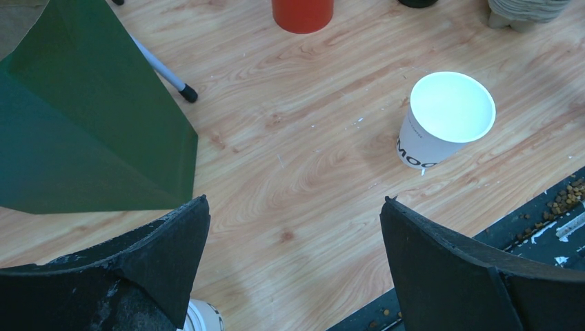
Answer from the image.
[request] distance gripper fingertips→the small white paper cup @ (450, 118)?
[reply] about 241 mm
